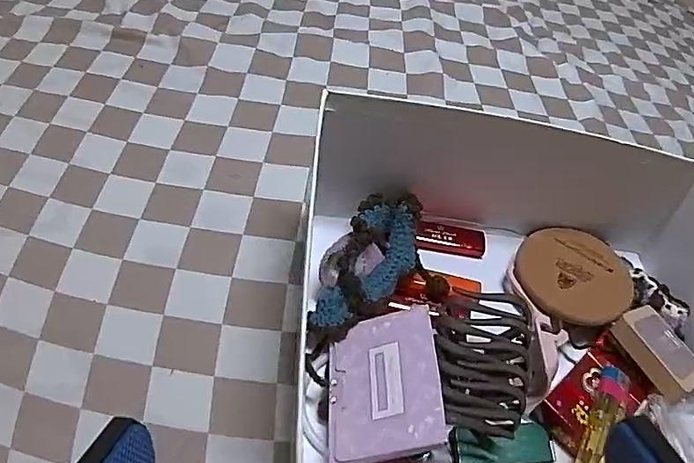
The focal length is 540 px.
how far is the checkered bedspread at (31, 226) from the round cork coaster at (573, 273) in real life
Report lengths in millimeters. 409 millimeters
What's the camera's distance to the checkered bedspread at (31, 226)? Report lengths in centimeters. 34.0 centimeters
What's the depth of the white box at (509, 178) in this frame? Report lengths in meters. 0.385 meters
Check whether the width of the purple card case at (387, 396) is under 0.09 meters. yes
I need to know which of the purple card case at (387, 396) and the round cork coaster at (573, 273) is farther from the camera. the round cork coaster
